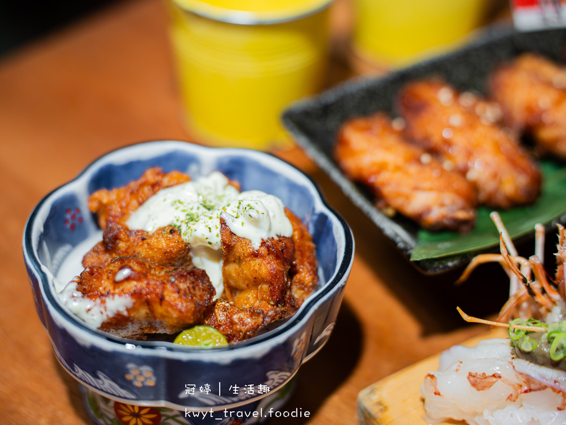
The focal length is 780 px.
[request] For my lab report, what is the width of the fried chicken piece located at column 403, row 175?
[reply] Close to 1.5 in.
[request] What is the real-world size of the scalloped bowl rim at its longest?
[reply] 4.6 in end to end.
